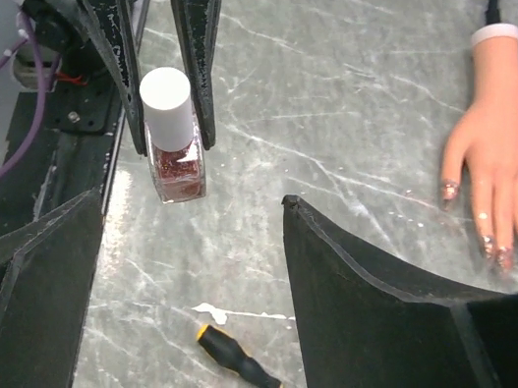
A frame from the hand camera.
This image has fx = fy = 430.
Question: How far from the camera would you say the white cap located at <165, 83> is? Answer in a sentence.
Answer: Looking through the camera, the white cap located at <165, 83> is about 13.1 cm away.

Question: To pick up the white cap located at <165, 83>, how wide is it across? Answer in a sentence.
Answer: The white cap located at <165, 83> has a width of 1.5 cm.

